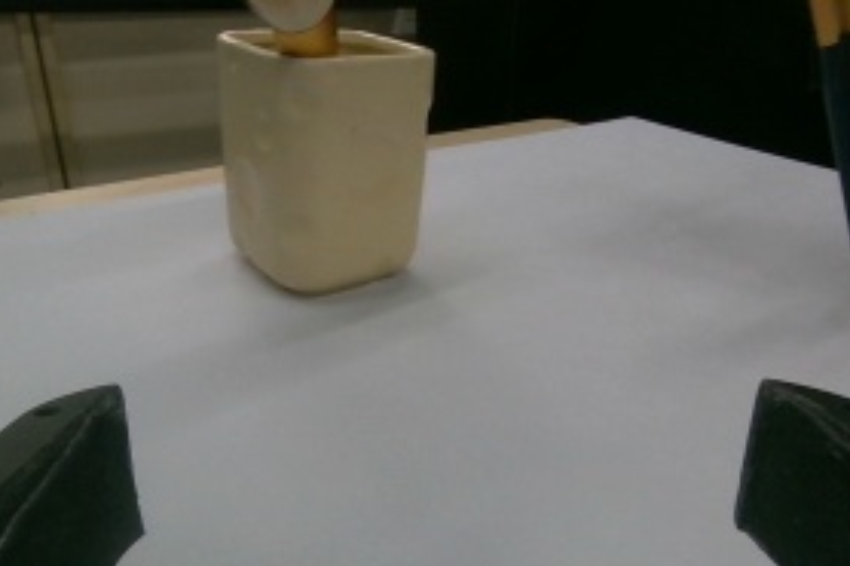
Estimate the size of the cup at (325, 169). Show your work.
Real size ≈ 10.4 cm
Edges: (325, 59), (325, 292)
Size in the image = 292 − 59 = 233 px
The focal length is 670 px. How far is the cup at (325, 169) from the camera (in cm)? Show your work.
Distance from the camera = focal length × real size / size in the image = 670 × 10.4 / 233 = 29.9 cm
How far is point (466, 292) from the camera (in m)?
0.340
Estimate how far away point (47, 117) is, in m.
1.349
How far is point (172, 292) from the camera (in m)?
0.325
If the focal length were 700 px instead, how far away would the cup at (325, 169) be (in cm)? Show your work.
Distance from the camera = focal length × real size / size in the image = 700 × 10.4 / 233 = 31.2 cm
